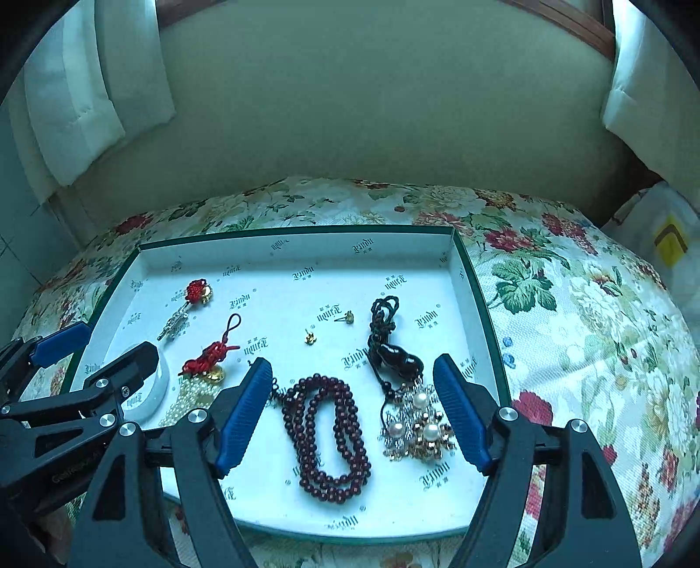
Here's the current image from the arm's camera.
Which has the lower depth value, the point at [208, 129] or the point at [259, 240]?
the point at [259, 240]
Estimate the camera's range to the point at [500, 264].
0.228 m
Which is nearest the camera out of the point at [327, 154] and the point at [278, 78]?
the point at [278, 78]
Which is the more distant of the point at [484, 177] and the point at [411, 248]?
the point at [484, 177]
